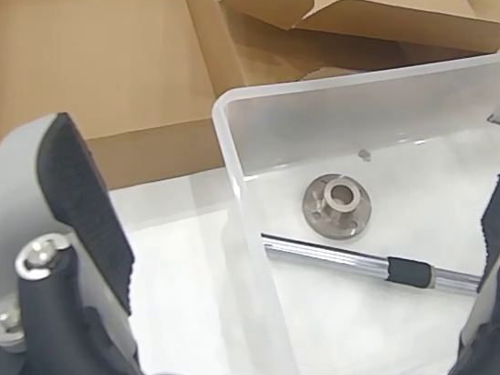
Suppose the round metal flange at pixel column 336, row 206 gets bumped leftward in the photo. Does that move it toward the centre?
Answer:
yes
For the shortest reach from an image edge to the round metal flange, should the arm enter from the left or right edge?
Answer:
right
